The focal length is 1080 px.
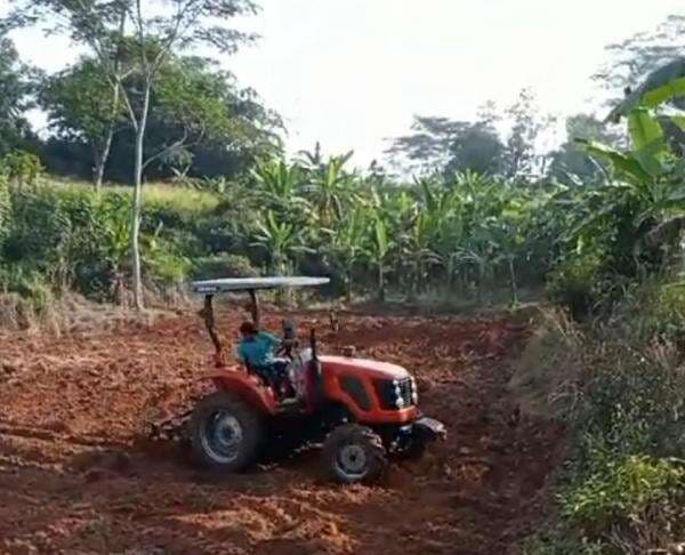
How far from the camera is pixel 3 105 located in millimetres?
27719

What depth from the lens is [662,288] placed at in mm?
9281

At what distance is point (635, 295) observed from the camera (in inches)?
390

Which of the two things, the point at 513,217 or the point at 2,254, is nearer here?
the point at 2,254

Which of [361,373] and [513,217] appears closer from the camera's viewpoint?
[361,373]

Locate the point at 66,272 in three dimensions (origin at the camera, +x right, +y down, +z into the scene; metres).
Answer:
(-4.86, -0.09, 19.03)

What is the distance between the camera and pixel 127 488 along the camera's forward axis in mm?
7891

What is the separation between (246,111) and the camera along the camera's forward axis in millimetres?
31609

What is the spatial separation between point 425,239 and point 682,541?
56.2 feet

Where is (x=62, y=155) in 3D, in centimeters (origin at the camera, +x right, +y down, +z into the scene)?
(-769, -334, 2959)

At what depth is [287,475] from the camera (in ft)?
27.6

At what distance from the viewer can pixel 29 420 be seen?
33.6 ft

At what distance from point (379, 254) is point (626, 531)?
1669 centimetres

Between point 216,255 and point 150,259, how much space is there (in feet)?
8.43

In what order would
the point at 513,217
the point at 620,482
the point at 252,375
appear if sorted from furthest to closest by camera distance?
the point at 513,217
the point at 252,375
the point at 620,482

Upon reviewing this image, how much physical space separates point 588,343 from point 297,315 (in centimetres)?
1015

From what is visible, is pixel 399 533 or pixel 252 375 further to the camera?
pixel 252 375

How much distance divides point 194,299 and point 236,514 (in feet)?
45.0

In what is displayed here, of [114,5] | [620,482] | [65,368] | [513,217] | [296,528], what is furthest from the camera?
[513,217]

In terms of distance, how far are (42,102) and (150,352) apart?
49.0 feet

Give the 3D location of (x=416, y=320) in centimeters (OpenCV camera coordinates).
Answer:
(130, 76, 1903)

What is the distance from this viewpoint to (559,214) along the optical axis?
67.1 ft

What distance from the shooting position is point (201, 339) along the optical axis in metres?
16.5
